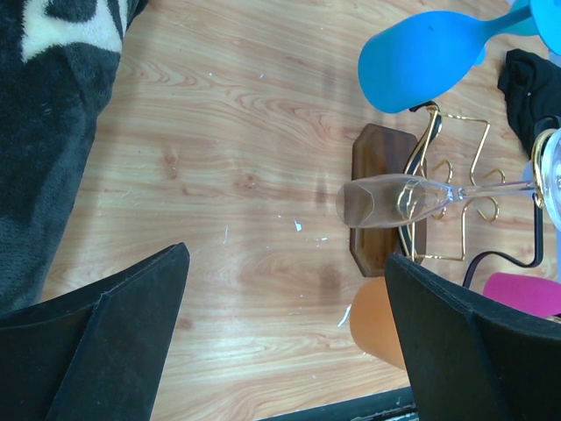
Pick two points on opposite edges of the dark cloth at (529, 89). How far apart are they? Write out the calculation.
Real span ≈ 19.1 cm
Opposite edges: (529, 53), (529, 155)
Span in pixels = 155 - 53 = 102 px
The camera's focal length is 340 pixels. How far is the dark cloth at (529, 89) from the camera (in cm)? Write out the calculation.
Distance from the camera = focal length * real span / span in pixels = 340 * 19.1 / 102 = 63.7 cm
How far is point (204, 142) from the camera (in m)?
0.385
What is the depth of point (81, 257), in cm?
32.3
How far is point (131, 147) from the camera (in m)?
0.350
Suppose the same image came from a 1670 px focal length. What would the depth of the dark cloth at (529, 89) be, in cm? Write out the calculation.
Distance from the camera = focal length * real span / span in pixels = 1670 * 19.1 / 102 = 312.7 cm
